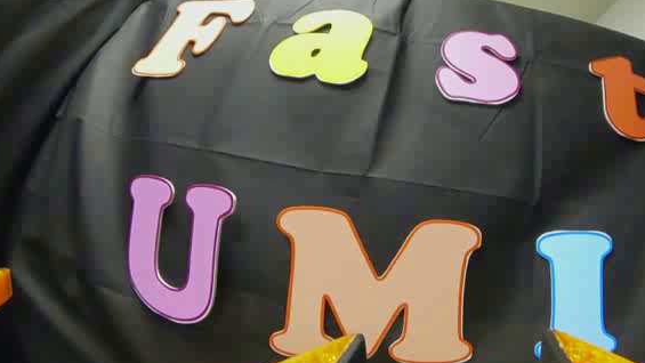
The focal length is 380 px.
camera range to point (440, 225):
0.614 meters
3D distance between point (519, 70) and point (493, 63):
0.067 meters
estimated depth of point (199, 114):
0.708 meters
point (587, 95) distance from lens:
0.661 meters
